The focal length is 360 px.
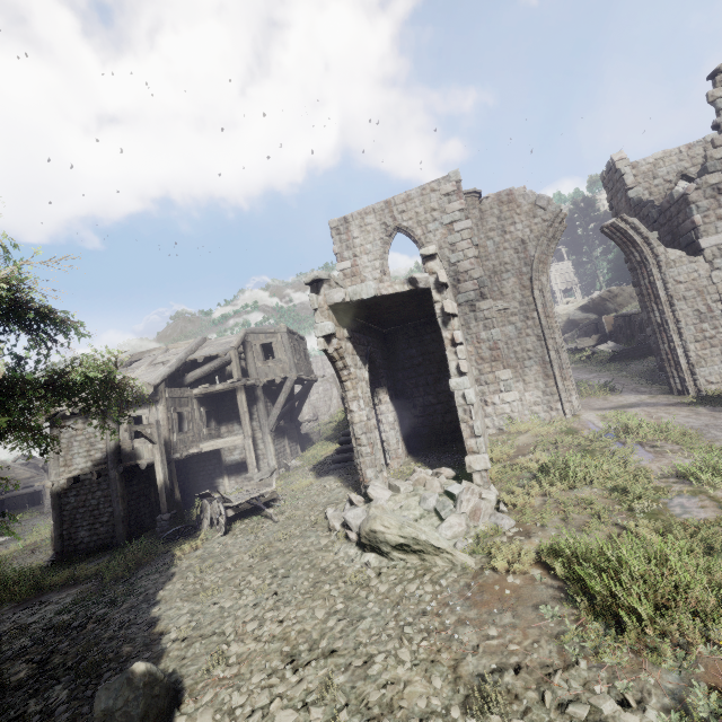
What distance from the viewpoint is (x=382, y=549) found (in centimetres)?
693

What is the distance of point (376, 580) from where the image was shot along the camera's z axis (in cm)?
644

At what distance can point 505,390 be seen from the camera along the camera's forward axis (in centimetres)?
1387

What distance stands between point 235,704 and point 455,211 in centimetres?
1564

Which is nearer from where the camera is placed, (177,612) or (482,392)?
(177,612)

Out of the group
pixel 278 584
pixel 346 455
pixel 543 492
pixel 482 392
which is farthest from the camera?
pixel 346 455

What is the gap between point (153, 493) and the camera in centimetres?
1689

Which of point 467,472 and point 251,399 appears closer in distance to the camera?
point 467,472

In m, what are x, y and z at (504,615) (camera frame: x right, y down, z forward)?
(1.96, 3.47, 4.93)

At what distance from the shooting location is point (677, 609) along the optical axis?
170 inches

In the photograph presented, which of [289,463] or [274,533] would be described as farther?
[289,463]

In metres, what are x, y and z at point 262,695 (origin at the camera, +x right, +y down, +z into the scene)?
(-1.26, 4.26, 4.59)

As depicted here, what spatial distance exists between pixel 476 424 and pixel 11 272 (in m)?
9.74

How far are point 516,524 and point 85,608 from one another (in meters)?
10.3

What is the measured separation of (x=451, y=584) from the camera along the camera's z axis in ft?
19.2

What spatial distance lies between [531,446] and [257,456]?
45.6ft

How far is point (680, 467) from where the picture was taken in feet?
23.1

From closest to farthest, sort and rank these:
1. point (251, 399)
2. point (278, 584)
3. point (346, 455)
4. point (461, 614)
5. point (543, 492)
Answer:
point (461, 614), point (278, 584), point (543, 492), point (346, 455), point (251, 399)

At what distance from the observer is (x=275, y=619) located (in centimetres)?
614

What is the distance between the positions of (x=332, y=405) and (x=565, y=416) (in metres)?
35.9

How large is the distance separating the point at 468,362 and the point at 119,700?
38.3ft

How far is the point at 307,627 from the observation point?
573 cm

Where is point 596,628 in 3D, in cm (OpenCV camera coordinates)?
(281, 320, 431)
